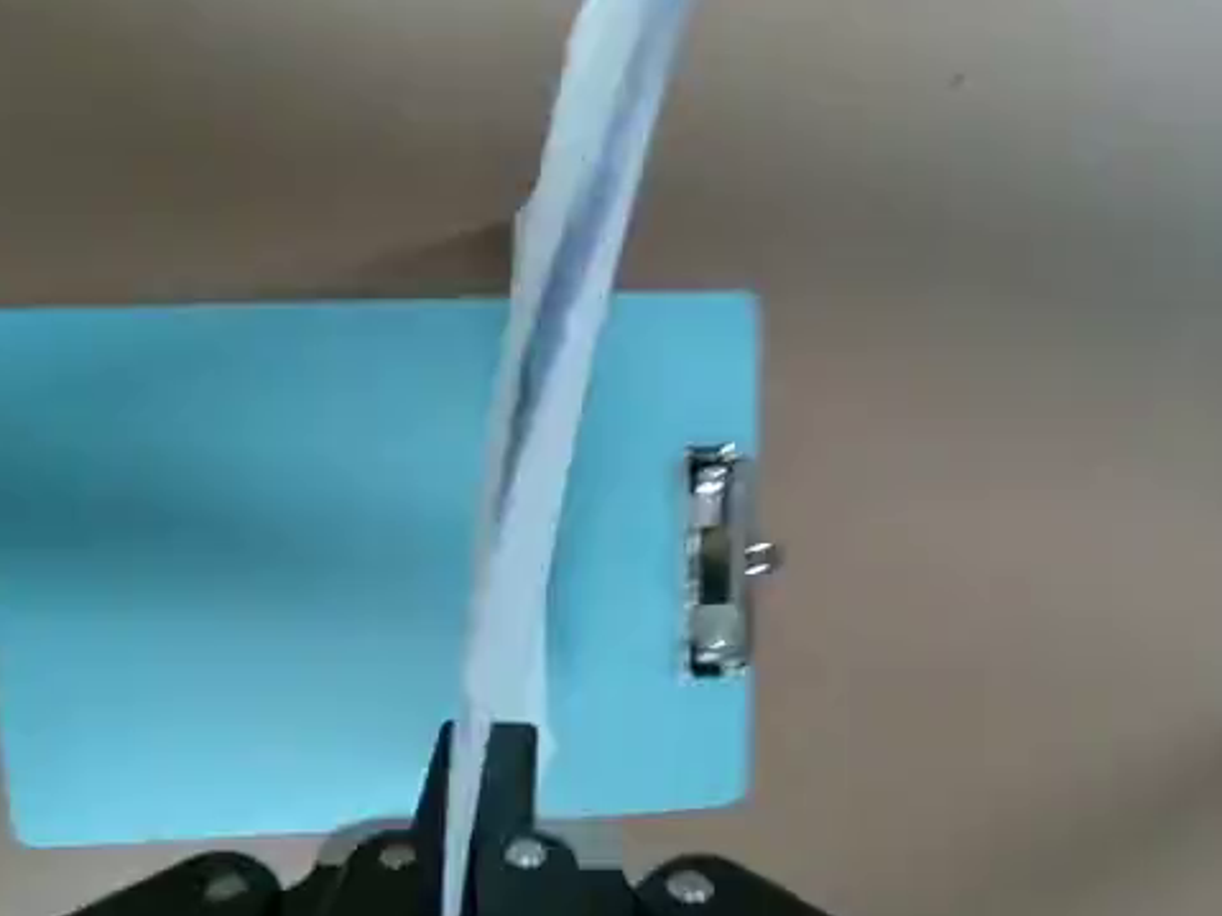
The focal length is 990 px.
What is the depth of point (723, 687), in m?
0.421
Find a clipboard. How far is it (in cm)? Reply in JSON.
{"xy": [238, 542], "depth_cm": 38.9}
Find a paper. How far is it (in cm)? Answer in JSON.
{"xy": [567, 338], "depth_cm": 11.1}
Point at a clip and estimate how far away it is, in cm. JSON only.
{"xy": [713, 560], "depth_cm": 40.8}
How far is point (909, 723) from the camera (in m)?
0.434
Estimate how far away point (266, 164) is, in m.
0.363
